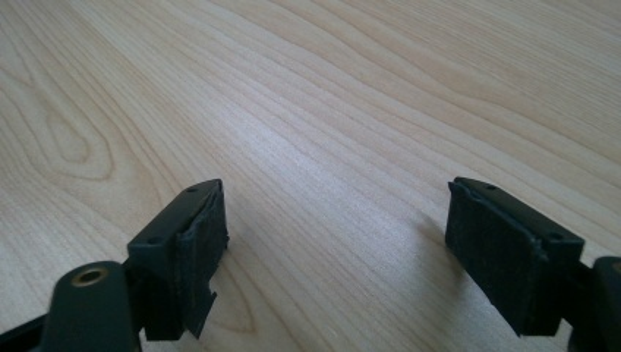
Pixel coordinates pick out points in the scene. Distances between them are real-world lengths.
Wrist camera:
[request] Compute the norm of the vector from the point at column 402, row 264 to the point at column 569, row 188. Answer in a sentence.
[reply] The estimated distance from the point at column 569, row 188 to the point at column 402, row 264 is 7.5 centimeters.
[request] What distance is the point at column 529, row 56 from the camera at? Answer in a sentence.
[reply] From the viewpoint of this photo, the point at column 529, row 56 is 15.6 centimeters away.
[request] How far is the point at column 402, row 264 from me, looking through this camera? Answer in a sentence.
[reply] From the lens, the point at column 402, row 264 is about 10.6 centimeters away.
